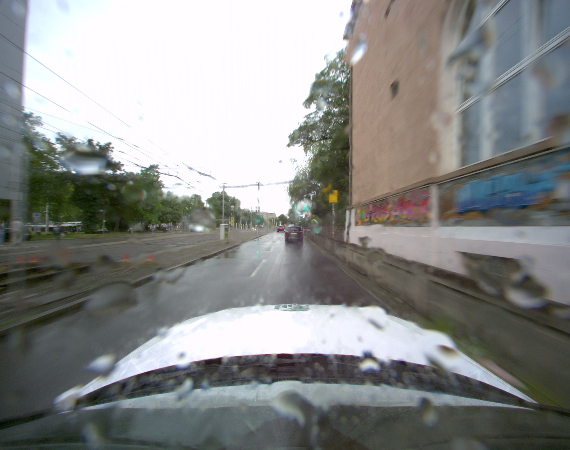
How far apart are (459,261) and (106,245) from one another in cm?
2008

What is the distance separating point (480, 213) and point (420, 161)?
2.79 metres

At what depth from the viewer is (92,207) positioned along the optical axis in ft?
96.5

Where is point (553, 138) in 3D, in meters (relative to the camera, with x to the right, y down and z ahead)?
(4.16, -1.33, 3.36)

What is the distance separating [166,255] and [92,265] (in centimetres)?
274

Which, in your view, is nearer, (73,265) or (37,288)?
(37,288)

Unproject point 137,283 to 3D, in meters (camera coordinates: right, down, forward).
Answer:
(-3.99, 1.57, 5.62)

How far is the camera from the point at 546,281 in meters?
3.44

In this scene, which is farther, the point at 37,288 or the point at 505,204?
the point at 37,288

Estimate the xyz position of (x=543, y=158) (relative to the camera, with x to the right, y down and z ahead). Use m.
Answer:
(4.20, -1.05, 3.51)

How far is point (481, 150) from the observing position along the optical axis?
5.10 m

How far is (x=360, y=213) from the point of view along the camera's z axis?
1246 centimetres

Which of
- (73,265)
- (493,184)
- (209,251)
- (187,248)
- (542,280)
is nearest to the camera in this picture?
(542,280)

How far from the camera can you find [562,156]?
10.8 feet

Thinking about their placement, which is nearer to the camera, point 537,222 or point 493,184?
point 537,222

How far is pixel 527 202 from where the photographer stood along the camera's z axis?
3.78 m

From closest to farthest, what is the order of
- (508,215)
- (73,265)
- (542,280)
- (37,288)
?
(542,280) → (508,215) → (37,288) → (73,265)

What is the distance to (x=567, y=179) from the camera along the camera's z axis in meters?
3.24

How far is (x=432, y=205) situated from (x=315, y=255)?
18.7ft

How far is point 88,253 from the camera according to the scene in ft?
36.5

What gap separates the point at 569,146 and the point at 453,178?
7.66ft

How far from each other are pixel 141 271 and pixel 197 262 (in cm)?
242

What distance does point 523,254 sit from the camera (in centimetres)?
377
